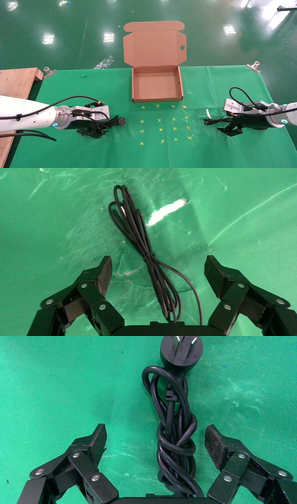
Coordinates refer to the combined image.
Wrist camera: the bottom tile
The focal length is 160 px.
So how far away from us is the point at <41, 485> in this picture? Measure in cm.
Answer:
Roughly 8.2 cm
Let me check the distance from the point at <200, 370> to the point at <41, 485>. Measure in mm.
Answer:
Roughly 151 mm
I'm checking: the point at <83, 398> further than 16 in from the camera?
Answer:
No
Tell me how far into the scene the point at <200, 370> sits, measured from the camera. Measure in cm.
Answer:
Roughly 15.4 cm
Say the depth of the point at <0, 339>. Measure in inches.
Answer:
Roughly 6.6 in
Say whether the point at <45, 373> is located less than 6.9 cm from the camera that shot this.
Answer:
No
